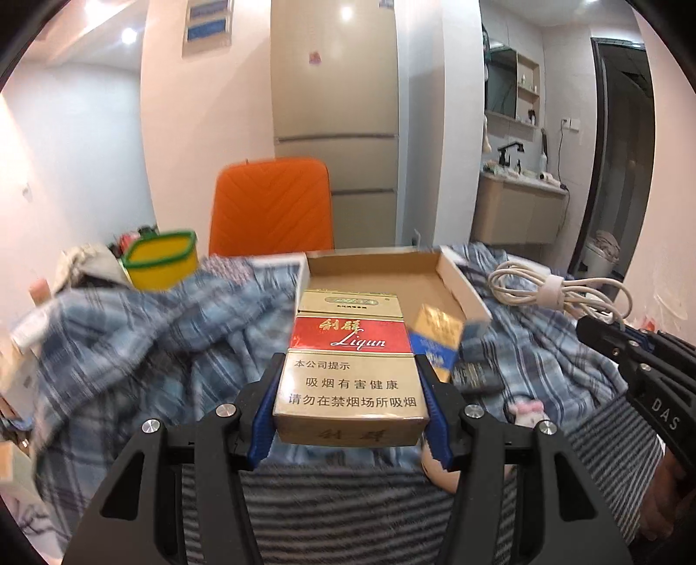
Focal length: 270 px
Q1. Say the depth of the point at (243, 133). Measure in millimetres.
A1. about 1266 mm

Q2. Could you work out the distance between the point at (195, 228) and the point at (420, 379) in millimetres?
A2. about 1808 mm

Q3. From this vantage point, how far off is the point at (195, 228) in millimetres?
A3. about 1521 mm

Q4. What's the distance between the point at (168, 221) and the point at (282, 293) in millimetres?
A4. about 1571 mm

